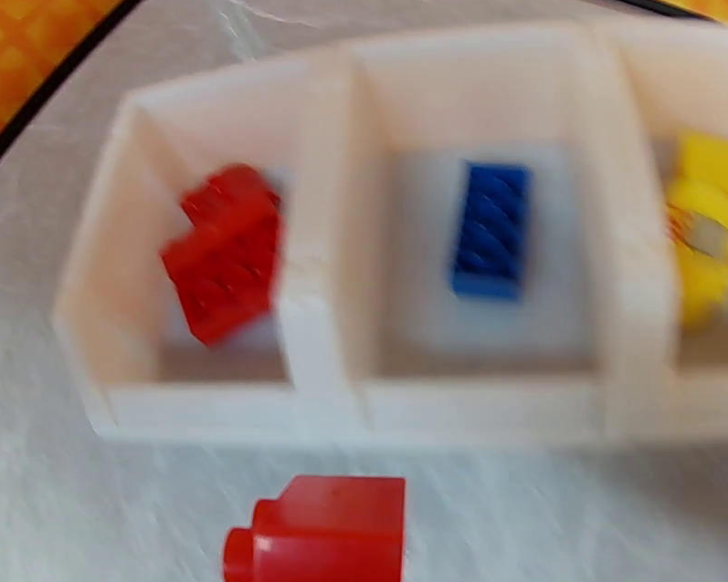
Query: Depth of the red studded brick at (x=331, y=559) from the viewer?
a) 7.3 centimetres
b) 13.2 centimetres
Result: a) 7.3 centimetres
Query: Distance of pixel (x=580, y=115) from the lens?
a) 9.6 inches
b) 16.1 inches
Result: a) 9.6 inches
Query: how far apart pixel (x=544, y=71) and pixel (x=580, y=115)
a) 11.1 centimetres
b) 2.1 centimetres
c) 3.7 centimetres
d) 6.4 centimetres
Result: c) 3.7 centimetres
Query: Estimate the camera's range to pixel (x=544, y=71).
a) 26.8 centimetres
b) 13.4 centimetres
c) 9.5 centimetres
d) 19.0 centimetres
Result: a) 26.8 centimetres
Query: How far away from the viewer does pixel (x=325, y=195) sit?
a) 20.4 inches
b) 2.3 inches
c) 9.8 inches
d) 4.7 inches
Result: c) 9.8 inches
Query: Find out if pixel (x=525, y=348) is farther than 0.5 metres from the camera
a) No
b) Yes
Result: a) No
